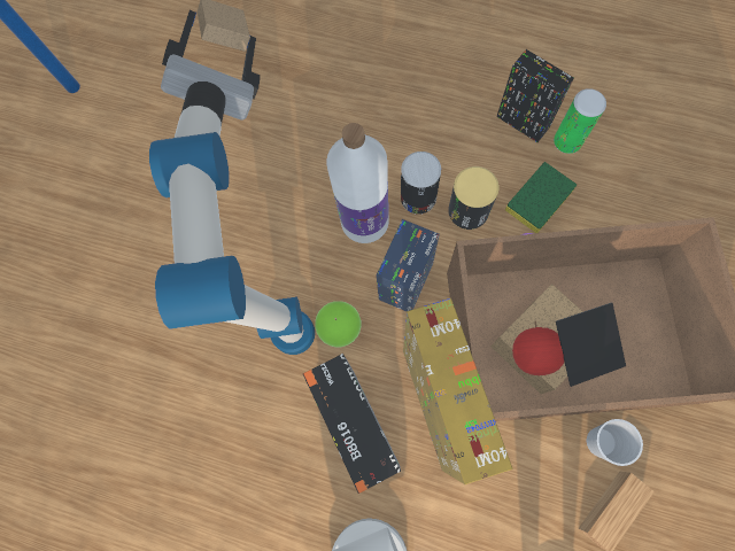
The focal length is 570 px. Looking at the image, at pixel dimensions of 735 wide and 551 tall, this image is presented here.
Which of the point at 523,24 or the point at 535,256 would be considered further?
the point at 523,24

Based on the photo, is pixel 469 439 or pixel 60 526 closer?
pixel 469 439

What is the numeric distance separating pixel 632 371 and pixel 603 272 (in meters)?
0.174

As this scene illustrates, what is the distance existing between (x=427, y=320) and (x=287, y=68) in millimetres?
709

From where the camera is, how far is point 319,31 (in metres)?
1.169

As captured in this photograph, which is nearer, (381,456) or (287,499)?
(381,456)

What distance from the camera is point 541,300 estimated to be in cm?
89.8

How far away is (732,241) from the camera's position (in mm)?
1006

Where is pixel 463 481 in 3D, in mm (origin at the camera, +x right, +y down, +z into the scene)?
(105, 227, 627)

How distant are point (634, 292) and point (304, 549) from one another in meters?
0.695

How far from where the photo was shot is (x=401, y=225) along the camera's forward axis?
2.873ft

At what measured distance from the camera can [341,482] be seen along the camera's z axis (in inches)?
36.34

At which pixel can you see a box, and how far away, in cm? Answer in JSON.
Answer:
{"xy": [351, 423], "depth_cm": 75.0}

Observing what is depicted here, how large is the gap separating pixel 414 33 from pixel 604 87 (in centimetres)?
38.9

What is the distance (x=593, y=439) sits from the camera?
87.5 centimetres

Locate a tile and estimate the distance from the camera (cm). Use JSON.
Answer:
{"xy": [590, 343], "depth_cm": 82.0}

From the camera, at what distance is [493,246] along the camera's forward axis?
0.861 metres

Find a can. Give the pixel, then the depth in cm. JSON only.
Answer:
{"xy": [579, 121], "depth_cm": 96.2}

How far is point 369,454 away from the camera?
738mm

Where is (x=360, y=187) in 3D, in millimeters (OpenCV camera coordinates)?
(-11, -125, 812)
